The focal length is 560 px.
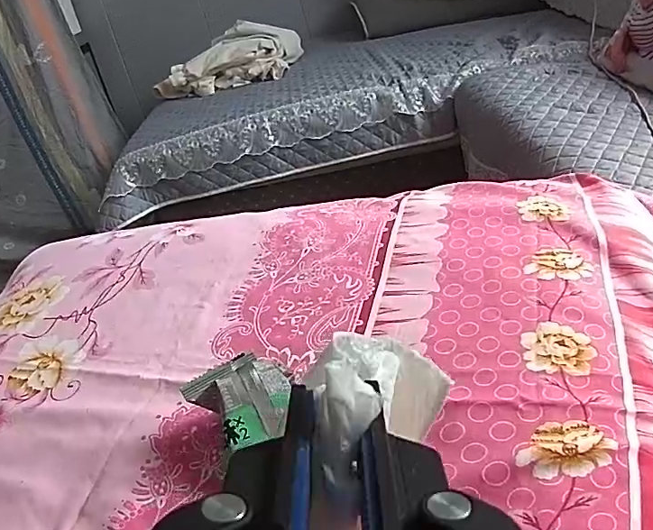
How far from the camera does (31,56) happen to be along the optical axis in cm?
163.9

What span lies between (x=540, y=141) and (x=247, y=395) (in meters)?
0.76

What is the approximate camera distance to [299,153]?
1.42m

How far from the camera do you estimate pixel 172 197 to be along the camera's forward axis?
1.46m

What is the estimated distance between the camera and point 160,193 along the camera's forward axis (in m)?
1.46

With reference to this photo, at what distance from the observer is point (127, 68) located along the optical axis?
86.77 inches

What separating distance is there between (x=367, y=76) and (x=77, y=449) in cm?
129.2

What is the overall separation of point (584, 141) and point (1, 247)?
209.3cm

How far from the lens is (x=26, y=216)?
76.26 inches

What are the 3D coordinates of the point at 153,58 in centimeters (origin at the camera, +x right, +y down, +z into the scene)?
(-74.6, -88.8, 219.3)

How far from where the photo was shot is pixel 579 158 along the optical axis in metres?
0.81

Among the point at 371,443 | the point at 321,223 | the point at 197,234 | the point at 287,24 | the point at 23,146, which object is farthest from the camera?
the point at 287,24

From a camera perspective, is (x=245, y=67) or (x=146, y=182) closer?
(x=146, y=182)

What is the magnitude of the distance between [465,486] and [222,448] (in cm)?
16.5

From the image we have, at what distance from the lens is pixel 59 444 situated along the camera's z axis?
39.5cm

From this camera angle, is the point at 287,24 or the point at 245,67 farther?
the point at 287,24

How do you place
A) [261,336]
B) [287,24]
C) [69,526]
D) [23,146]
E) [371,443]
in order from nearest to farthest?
[371,443] < [69,526] < [261,336] < [23,146] < [287,24]

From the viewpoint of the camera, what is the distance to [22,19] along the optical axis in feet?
5.15

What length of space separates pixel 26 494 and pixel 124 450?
3.71 inches

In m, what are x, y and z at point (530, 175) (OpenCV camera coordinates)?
(0.359, -0.157, 0.921)

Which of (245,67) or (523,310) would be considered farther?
(245,67)

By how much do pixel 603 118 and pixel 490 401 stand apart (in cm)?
81.8

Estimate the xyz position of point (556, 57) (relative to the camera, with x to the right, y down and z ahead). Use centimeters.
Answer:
(59.5, -53.7, 127.6)
